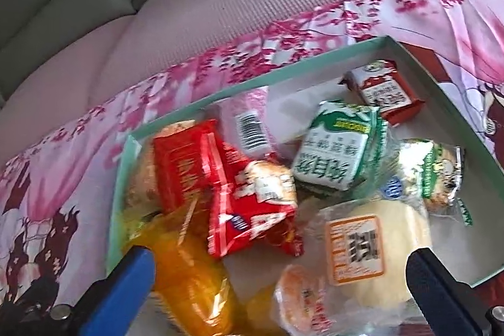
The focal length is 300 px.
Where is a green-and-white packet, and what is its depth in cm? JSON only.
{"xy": [334, 153], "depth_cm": 18.4}
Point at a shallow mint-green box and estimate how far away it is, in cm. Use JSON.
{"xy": [500, 180], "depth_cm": 15.8}
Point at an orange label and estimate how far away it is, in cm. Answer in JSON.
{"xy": [366, 246], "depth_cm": 12.8}
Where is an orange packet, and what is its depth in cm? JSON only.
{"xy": [194, 280], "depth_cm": 15.4}
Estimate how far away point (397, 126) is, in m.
0.234
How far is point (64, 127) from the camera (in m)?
0.448
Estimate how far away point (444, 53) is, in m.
0.271
